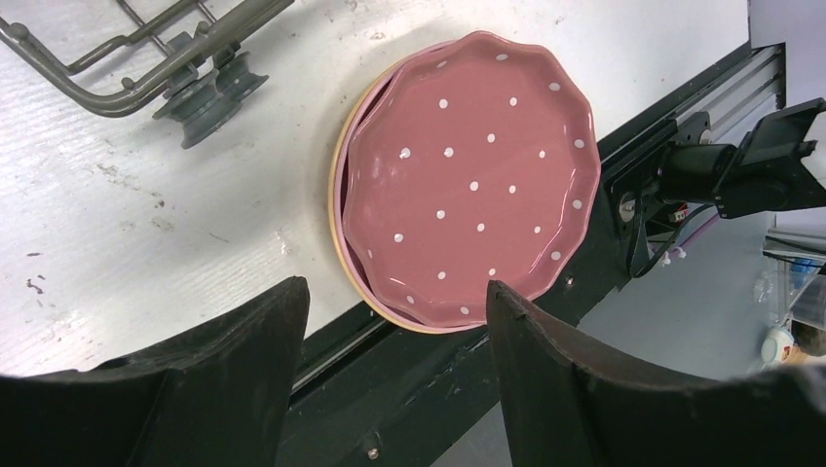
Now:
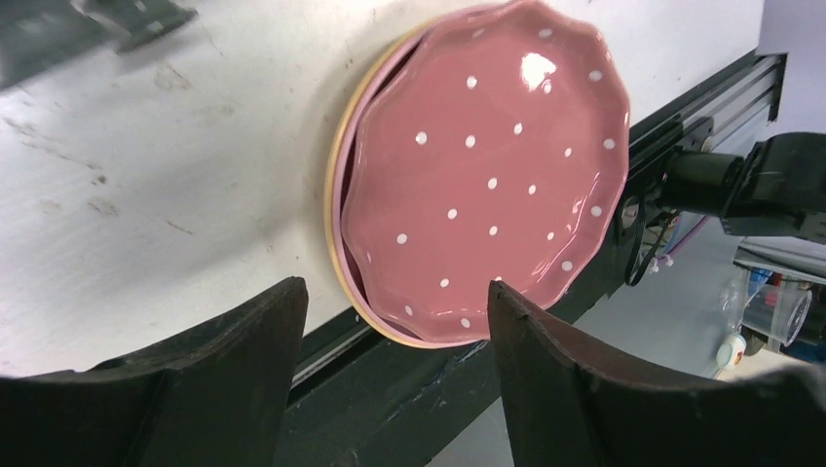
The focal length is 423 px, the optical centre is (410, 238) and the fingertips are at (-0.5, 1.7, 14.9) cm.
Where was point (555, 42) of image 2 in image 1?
[513, 63]
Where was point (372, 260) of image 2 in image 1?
[373, 256]
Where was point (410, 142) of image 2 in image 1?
[396, 157]
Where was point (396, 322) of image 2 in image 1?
[401, 309]
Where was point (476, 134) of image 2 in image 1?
[454, 146]
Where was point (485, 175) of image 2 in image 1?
[467, 180]
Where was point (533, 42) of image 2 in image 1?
[493, 65]
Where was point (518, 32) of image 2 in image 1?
[478, 59]
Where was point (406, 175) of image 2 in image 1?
[396, 184]
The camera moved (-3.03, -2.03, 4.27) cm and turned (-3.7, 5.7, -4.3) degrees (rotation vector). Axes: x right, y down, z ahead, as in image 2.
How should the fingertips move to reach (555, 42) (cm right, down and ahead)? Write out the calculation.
Match in image 1: (513, 63)
Lens distortion: small
Without the rotation = (513, 63) rotated by (3.7, -5.7, 4.3) degrees = (485, 41)
Parallax in x = 485 - 555 = -70 px
Pixels from centre = 485 - 410 = 75 px
Depth = (focal length * move right - pixels from centre * move ahead) / parallax = (423 * (-3.03) - 75 * 4.27) / (-70) = (-1281.69 - 320.25) / (-70) = -1601.94 / (-70) = 22.9 cm
Right of the camera ~ 7.9 cm
Down from the camera ~ -10.8 cm
Offset = (right, down, depth) - fingertips = (7.9, -10.8, 22.9) - (-0.5, 1.7, 14.9) = (8.4, -12.5, 8.0) cm
Between the fingers? no
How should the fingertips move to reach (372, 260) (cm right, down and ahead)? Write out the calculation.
Match in image 1: (373, 256)
Lens distortion: small
Without the rotation = (373, 256) rotated by (3.7, -5.7, 4.3) degrees = (330, 224)
Parallax in x = 330 - 372 = -42 px
Pixels from centre = 330 - 410 = -80 px
Depth = (focal length * move right - pixels from centre * move ahead) / parallax = (423 * (-3.03) - (-80) * 4.27) / (-42) = (-1281.69 - (-341.6)) / (-42) = -940.09 / (-42) = 22.4 cm
Right of the camera = (x - centre x) * depth / focal length = (372 - 410) * 22.4 / 423 = -2.0 cm
Down from the camera = (y - centre y) * depth / focal length = (260 - 238) * 22.4 / 423 = 1.2 cm
Offset = (right, down, depth) - fingertips = (-2.0, 1.2, 22.4) - (-0.5, 1.7, 14.9) = (-1.5, -0.5, 7.5) cm
Between the fingers? no
